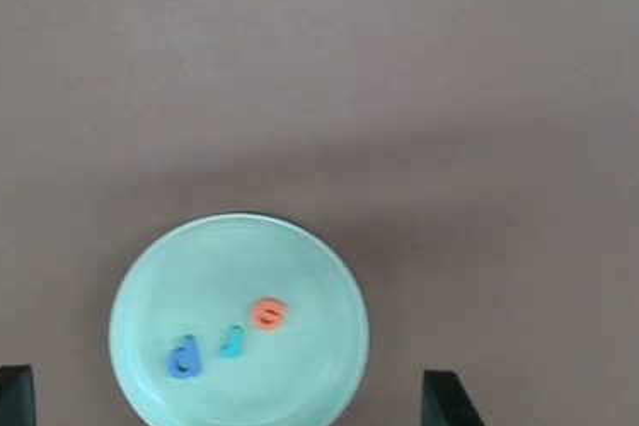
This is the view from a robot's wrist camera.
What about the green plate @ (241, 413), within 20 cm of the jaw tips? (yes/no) No
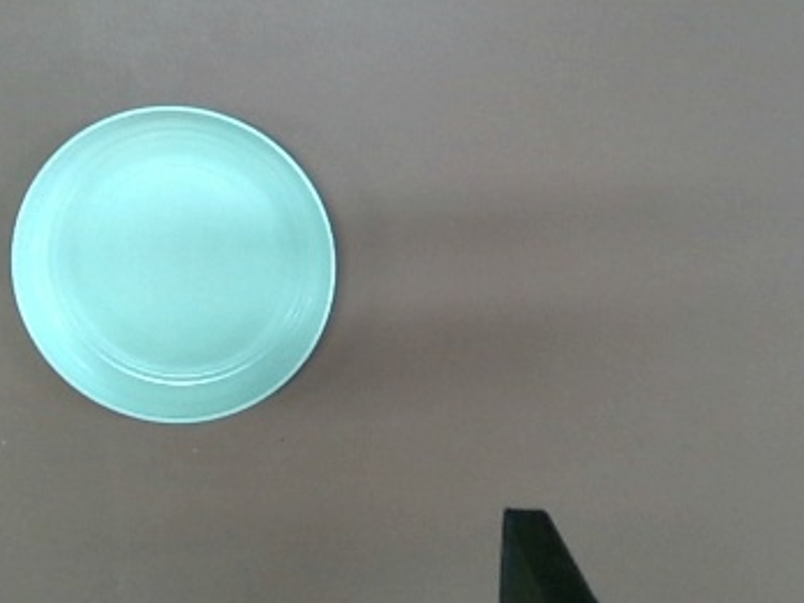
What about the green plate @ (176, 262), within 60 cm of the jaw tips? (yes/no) Yes
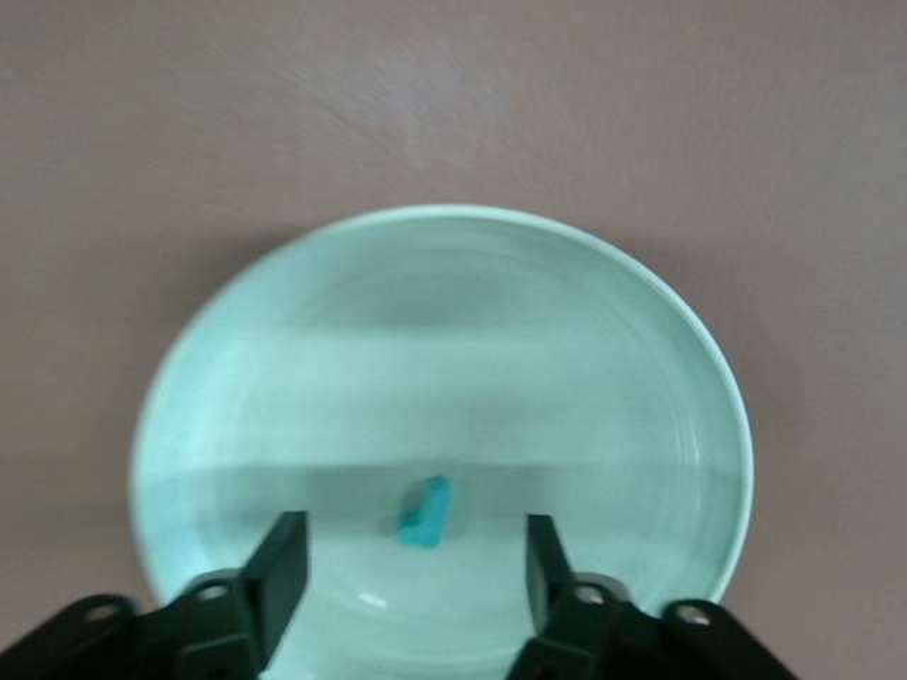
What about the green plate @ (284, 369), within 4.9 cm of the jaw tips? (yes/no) No
